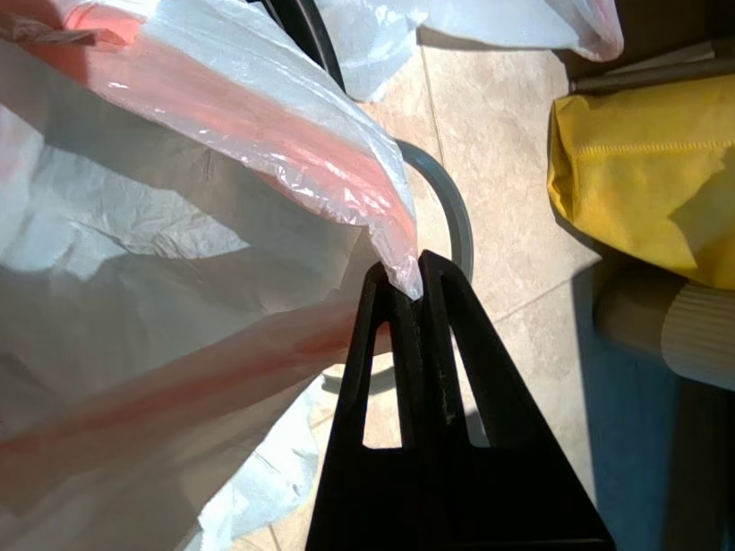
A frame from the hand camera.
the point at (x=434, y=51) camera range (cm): 59.7
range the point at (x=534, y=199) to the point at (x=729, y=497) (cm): 83.6
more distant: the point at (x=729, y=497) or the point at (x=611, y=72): point at (x=729, y=497)
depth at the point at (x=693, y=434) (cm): 102.1
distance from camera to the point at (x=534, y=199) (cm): 71.1
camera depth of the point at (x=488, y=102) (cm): 64.7
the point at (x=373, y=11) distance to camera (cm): 47.4
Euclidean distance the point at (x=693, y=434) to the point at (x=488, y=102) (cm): 74.9
